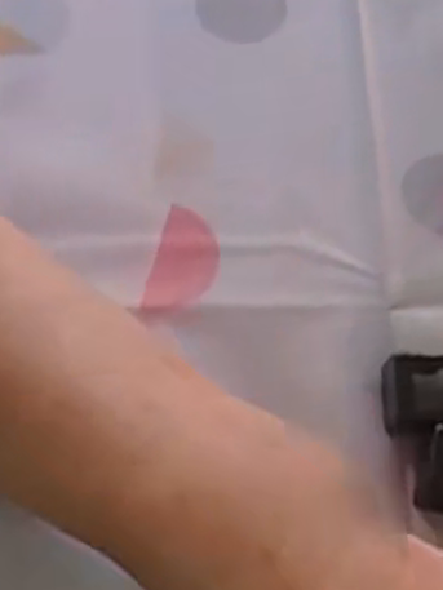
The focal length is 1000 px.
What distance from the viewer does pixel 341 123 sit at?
34.4 centimetres

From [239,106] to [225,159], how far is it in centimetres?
2.2

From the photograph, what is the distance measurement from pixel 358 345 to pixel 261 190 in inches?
2.44

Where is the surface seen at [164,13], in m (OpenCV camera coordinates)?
(-0.021, -0.103, 0.365)

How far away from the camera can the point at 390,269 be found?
1.059 ft

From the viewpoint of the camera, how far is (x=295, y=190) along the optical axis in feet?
1.090

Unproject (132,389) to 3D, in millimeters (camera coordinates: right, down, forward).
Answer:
(-20, 21, 230)

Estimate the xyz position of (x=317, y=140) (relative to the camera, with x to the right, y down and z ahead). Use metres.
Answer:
(0.033, -0.053, 0.340)

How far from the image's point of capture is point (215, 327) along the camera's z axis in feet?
1.030

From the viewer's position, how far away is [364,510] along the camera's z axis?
22.7cm

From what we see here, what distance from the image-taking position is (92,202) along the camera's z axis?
1.085 feet

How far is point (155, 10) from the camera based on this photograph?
36.4cm

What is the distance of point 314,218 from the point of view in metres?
0.328

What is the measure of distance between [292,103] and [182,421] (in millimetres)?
155

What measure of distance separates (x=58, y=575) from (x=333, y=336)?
0.108 metres

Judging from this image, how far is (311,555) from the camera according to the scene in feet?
0.696
